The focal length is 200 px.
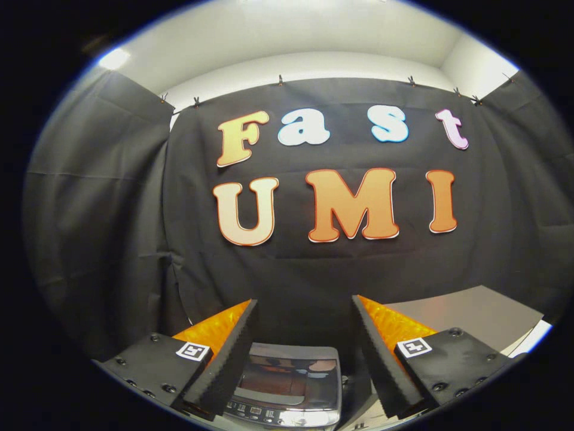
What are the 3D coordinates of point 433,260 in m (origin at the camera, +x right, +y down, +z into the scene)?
(0.642, 0.221, 0.666)

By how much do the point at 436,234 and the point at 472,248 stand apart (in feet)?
0.818

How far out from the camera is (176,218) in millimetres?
915

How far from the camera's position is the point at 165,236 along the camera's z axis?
886 millimetres

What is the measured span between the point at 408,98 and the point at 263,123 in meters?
0.870

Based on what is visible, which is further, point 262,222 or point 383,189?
point 262,222

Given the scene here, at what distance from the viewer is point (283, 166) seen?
861 mm

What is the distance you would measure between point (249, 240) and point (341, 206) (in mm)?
436

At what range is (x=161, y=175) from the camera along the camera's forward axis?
3.045ft

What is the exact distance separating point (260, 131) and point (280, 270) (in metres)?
0.791

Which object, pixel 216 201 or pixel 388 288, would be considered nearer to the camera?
pixel 388 288

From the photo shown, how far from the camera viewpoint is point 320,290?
78.1 centimetres

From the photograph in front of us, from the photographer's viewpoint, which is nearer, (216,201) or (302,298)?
(302,298)

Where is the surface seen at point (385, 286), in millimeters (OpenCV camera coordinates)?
(417, 349, 714)

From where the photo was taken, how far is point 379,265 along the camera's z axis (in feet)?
2.386

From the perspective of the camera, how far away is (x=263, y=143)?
91.5cm

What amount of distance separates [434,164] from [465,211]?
0.303 m

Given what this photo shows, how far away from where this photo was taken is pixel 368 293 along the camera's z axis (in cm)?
72.9

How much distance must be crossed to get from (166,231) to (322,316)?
90.8 cm

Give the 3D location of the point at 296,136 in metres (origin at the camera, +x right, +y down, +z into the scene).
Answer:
(0.040, -0.438, 0.881)

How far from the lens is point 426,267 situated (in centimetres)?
67.3
